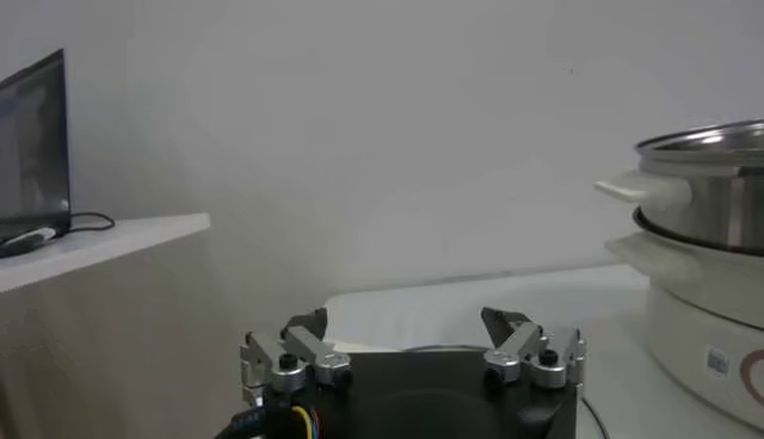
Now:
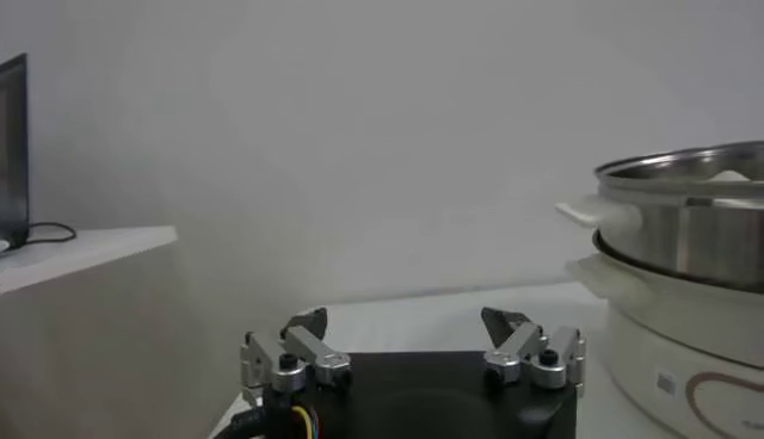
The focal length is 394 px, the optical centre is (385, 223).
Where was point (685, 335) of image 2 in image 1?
[740, 313]
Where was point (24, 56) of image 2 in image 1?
[61, 52]
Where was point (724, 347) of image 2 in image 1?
out of view
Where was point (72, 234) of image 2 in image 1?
[111, 223]
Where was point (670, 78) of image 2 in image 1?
[712, 49]
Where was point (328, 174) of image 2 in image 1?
[355, 161]
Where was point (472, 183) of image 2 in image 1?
[500, 166]
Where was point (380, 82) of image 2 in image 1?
[405, 66]
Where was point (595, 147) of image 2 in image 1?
[629, 126]
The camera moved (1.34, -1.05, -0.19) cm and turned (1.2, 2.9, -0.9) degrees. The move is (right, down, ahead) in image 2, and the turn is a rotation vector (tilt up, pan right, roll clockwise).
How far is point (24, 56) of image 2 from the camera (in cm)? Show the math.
In image 1: (61, 52)
Lens distortion: small
Corrected for the turn = (61, 52) rotated by (-1.2, -2.9, 0.9) degrees = (32, 49)
Shift in x = 32 - 24 = 8 px, too small to triangulate
Estimated depth: about 57.0 cm
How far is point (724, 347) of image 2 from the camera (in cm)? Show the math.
In image 1: out of view, so can't triangulate
Estimated depth: about 27.3 cm
